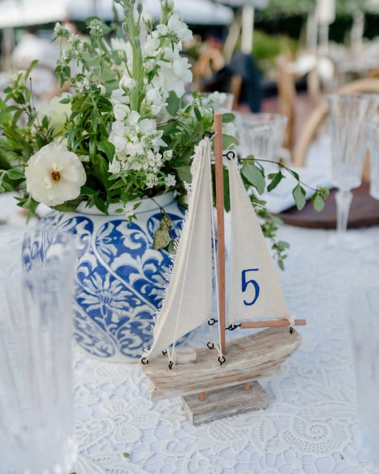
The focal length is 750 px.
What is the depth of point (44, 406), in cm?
57.2
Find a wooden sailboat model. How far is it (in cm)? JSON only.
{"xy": [195, 301], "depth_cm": 67.4}
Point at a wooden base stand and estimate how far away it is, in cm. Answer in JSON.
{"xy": [225, 402], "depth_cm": 70.8}
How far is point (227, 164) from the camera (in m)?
0.677
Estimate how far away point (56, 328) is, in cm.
56.1
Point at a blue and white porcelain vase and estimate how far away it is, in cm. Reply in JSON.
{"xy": [117, 275], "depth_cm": 72.9}
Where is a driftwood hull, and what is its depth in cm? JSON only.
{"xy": [228, 374], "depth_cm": 68.7}
